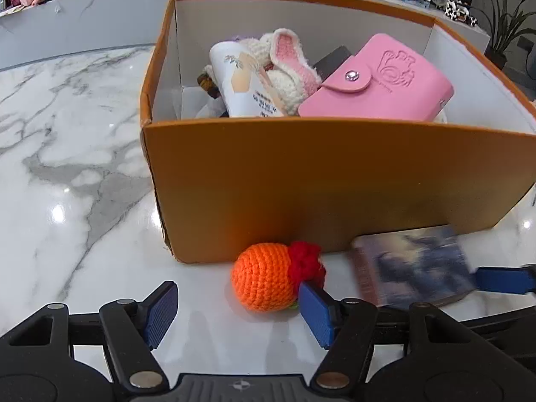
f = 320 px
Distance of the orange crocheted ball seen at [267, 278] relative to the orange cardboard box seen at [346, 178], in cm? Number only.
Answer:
6.4
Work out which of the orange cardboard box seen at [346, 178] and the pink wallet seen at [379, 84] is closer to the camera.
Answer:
orange cardboard box
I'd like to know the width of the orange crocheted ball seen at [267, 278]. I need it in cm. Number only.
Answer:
5.2
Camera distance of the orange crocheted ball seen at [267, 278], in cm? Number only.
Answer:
16.2
